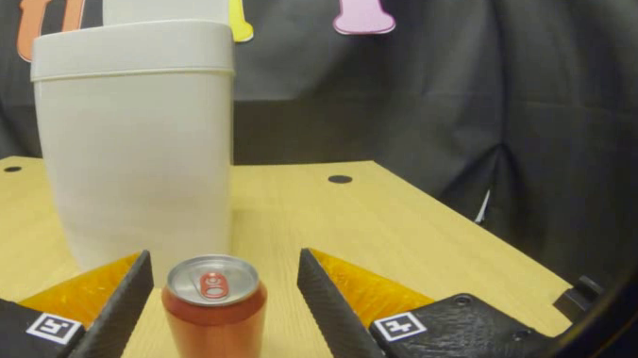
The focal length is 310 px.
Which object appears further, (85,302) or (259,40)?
(259,40)

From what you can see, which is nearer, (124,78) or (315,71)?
(124,78)

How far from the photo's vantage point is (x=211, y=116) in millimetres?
229

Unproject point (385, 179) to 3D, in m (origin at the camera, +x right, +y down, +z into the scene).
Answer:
(0.150, 0.005, 0.664)

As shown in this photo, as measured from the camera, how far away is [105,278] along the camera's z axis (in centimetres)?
10.2

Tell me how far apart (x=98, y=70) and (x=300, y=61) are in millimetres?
573

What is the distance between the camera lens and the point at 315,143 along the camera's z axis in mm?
769

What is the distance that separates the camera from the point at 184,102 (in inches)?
8.31

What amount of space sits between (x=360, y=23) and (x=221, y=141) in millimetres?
604

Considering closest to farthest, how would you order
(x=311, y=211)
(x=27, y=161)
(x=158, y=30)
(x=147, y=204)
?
(x=158, y=30) < (x=147, y=204) < (x=311, y=211) < (x=27, y=161)

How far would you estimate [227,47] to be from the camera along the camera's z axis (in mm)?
222

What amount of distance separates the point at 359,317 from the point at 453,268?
297 millimetres

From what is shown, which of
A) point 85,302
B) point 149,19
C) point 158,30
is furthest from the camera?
point 149,19

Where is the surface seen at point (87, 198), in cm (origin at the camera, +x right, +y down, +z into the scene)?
(-20.4, 3.0, 21.4)

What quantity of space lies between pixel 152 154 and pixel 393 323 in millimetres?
222

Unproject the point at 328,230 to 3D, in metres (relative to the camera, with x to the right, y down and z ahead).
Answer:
(0.018, 0.086, 0.441)

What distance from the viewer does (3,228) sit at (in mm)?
269

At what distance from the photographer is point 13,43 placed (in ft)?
1.582

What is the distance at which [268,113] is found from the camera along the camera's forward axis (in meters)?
0.715

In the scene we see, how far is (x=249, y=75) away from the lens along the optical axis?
2.218 ft

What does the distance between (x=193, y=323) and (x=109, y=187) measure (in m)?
0.163

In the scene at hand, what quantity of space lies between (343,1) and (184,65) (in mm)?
617

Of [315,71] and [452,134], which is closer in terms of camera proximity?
[315,71]
